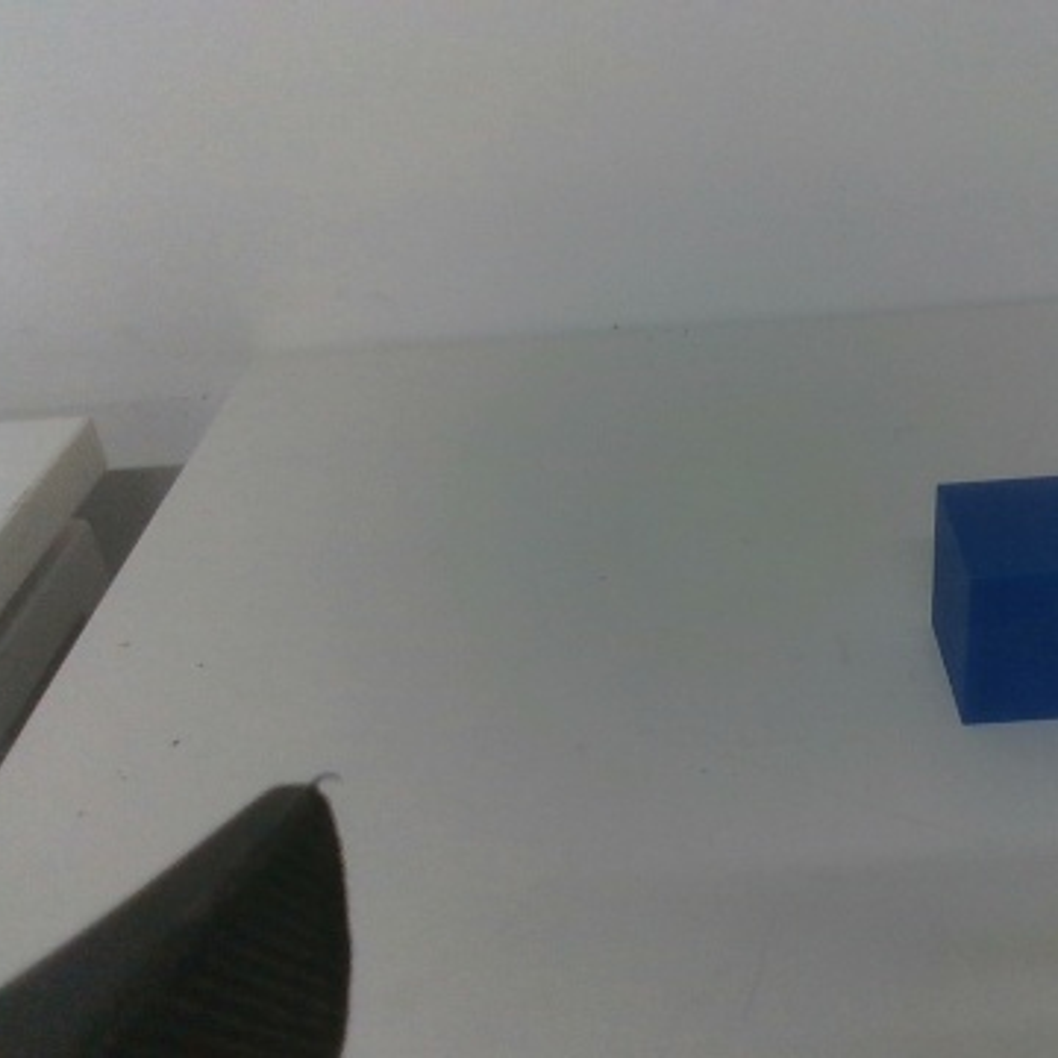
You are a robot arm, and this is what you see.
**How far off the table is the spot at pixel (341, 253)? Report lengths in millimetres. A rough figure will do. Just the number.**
43

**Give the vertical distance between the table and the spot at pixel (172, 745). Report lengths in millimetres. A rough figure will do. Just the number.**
0

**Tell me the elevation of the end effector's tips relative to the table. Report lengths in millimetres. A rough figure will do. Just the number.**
159

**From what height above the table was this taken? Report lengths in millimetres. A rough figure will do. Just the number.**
249

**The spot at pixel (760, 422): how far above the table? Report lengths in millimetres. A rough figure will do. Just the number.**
0

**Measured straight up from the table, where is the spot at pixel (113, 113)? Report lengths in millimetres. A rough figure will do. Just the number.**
110

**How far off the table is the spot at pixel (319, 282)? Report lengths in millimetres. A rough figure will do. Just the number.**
30

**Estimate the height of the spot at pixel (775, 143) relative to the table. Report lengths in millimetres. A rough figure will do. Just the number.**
80

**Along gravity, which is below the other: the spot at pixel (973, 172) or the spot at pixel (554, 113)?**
spot at pixel (973, 172)

